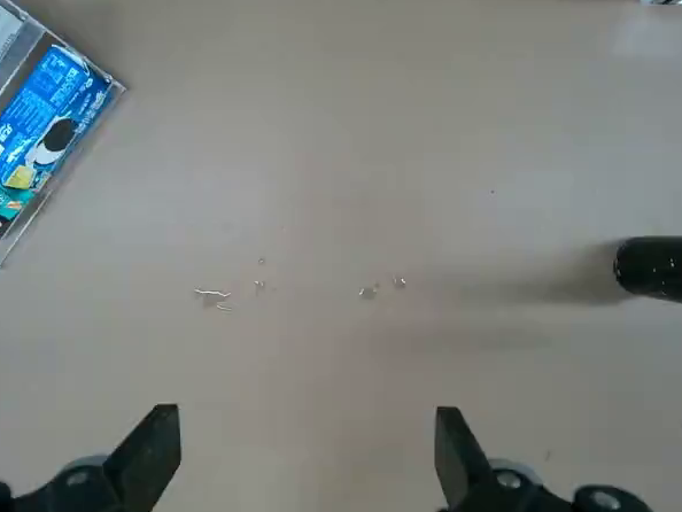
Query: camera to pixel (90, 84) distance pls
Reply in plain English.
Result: I'd estimate 558 millimetres.
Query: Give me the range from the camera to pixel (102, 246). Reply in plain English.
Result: Estimated at 617 millimetres.
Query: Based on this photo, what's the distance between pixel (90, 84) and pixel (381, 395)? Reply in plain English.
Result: Best guess: 569 millimetres.
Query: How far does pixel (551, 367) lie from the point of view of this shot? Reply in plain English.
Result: Close to 649 millimetres.
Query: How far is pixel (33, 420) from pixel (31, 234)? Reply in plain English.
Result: Looks like 268 millimetres.
